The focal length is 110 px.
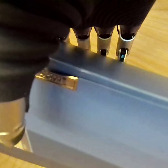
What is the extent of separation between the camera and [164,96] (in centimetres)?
8.0

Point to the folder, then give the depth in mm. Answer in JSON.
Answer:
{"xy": [121, 111], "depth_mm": 90}

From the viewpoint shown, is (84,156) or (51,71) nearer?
(51,71)

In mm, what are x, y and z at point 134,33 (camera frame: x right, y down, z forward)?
(51, -51, 105)

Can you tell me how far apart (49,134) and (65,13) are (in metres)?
0.136

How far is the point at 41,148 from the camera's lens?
0.167 m

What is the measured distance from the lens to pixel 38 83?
90 millimetres

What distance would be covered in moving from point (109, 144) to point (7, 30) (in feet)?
0.439

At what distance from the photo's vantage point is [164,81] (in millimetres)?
98

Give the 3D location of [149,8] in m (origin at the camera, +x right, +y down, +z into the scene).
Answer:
(0.039, -0.045, 0.062)

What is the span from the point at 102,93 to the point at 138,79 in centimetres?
3.6

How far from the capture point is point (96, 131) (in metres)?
0.111

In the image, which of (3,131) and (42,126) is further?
(42,126)

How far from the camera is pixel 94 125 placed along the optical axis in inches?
4.19

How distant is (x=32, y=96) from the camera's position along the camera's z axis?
3.91 inches

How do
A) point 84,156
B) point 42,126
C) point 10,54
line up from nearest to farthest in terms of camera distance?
point 10,54
point 42,126
point 84,156

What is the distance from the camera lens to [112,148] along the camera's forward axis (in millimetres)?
124

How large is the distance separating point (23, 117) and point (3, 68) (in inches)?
1.50
